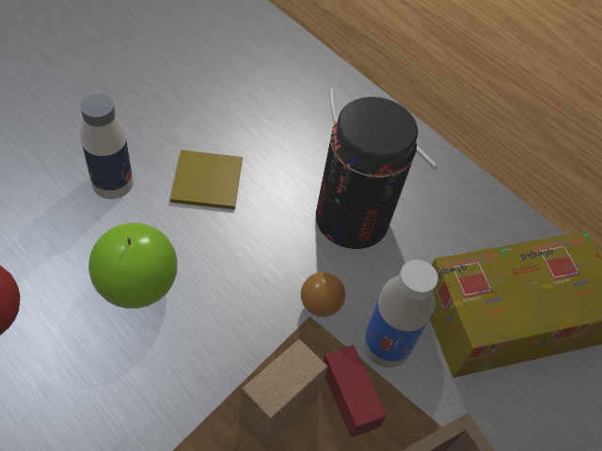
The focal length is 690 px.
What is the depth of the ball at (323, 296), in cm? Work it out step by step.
Physical span ~ 4.1 cm
Endpoints: (323, 272), (323, 316)
Span in the image = 316 - 272 = 44 px
Distance from the camera = focal length * physical span / span in the image = 690 * 4.1 / 44 = 64.3 cm
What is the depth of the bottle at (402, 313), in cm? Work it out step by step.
Physical span ~ 4.5 cm
Endpoints: (377, 301), (426, 325)
Span in the image = sqrt((426 - 377)**2 + (325 - 301)**2) = 55 px
Distance from the camera = focal length * physical span / span in the image = 690 * 4.5 / 55 = 56.5 cm
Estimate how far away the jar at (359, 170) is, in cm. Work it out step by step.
Physical span ~ 7.5 cm
Endpoints: (326, 159), (402, 186)
Span in the image = sqrt((402 - 326)**2 + (186 - 159)**2) = 81 px
Distance from the camera = focal length * physical span / span in the image = 690 * 7.5 / 81 = 63.9 cm
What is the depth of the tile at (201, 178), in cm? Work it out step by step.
Physical span ~ 6.8 cm
Endpoints: (175, 176), (238, 183)
Span in the image = sqrt((238 - 175)**2 + (183 - 176)**2) = 63 px
Distance from the camera = focal length * physical span / span in the image = 690 * 6.8 / 63 = 74.5 cm
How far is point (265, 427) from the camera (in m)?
0.554
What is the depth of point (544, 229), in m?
0.759
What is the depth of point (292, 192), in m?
0.754
